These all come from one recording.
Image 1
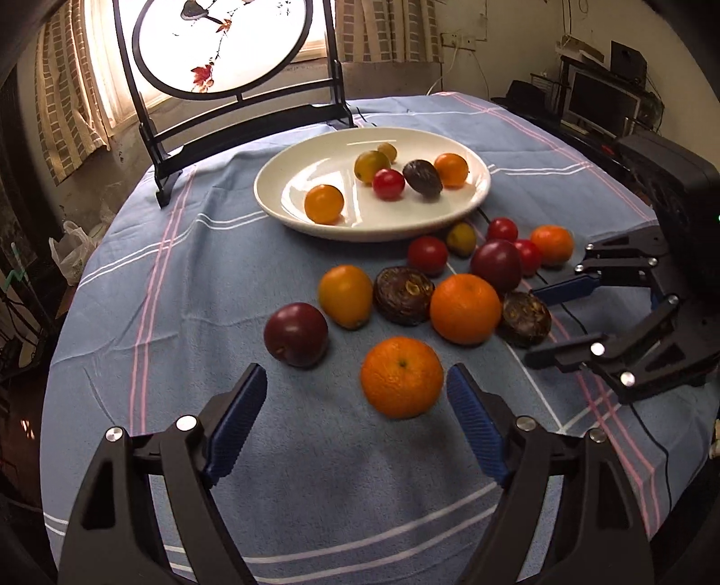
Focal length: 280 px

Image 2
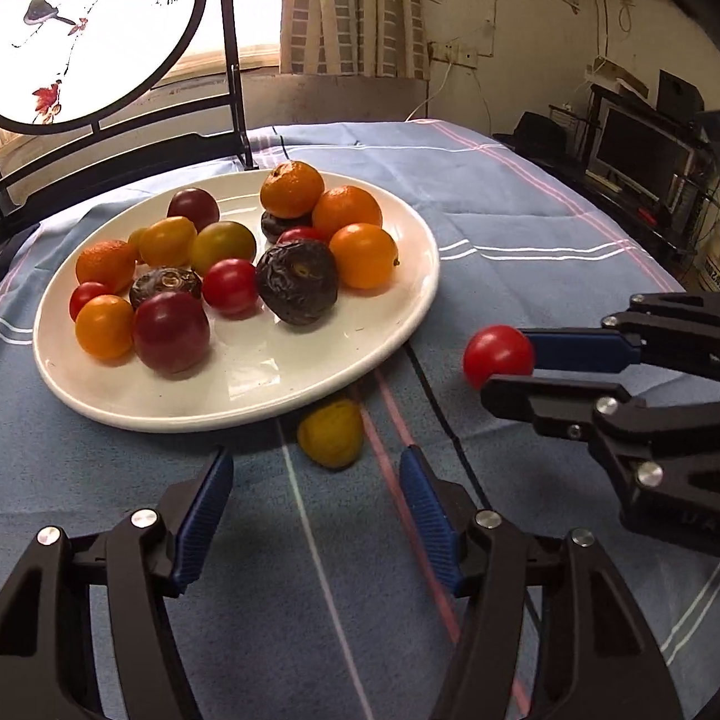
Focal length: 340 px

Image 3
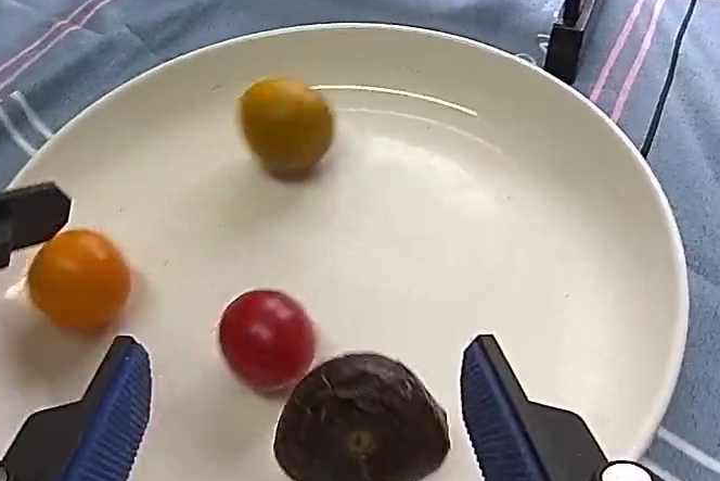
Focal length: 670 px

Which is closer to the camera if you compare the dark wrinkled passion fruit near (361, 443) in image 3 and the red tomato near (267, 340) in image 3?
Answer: The dark wrinkled passion fruit
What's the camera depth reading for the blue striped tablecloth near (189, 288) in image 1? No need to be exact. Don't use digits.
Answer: Twenty centimetres
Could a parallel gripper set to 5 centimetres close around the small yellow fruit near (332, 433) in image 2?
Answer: Yes
